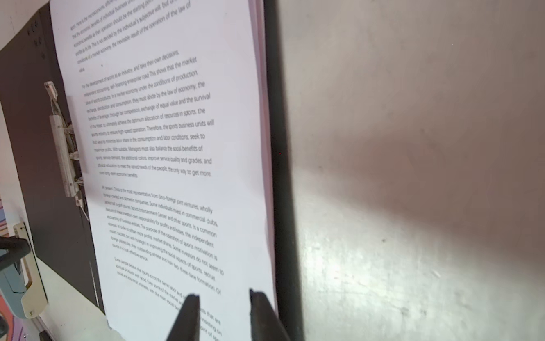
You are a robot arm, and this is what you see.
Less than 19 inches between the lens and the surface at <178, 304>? Yes.
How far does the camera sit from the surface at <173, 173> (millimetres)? ~171 millimetres.
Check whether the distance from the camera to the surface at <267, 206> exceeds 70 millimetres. Yes.
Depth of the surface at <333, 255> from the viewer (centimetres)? ~13.0 centimetres.
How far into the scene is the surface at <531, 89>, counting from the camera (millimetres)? ~88 millimetres.
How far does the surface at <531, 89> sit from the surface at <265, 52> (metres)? ~0.085 metres.
